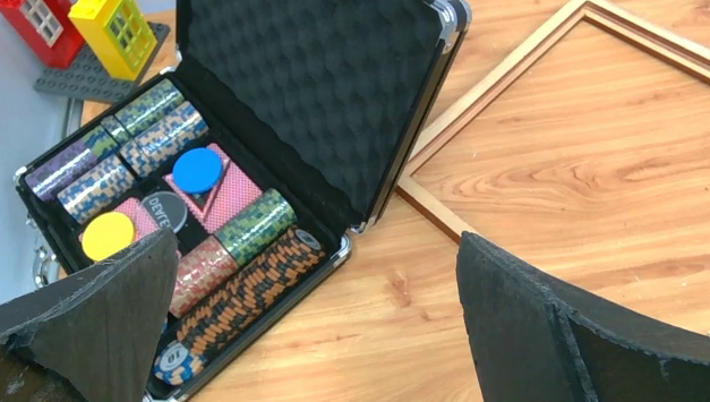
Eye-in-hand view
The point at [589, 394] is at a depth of 0.081 m.
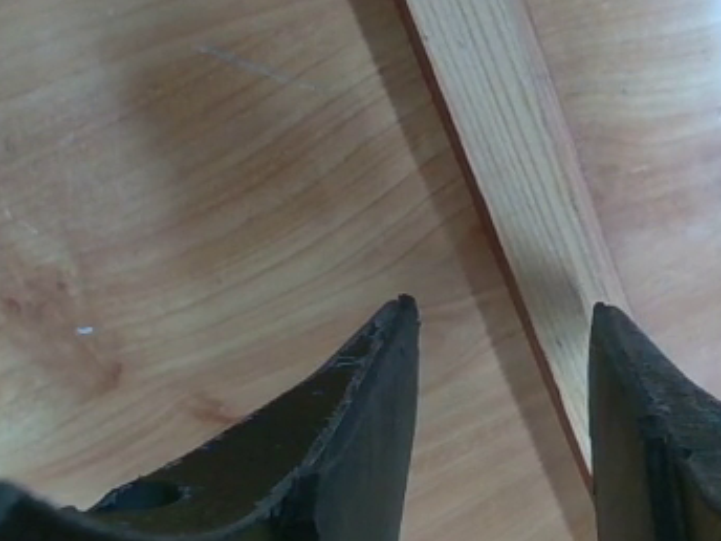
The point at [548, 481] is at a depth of 0.188 m.
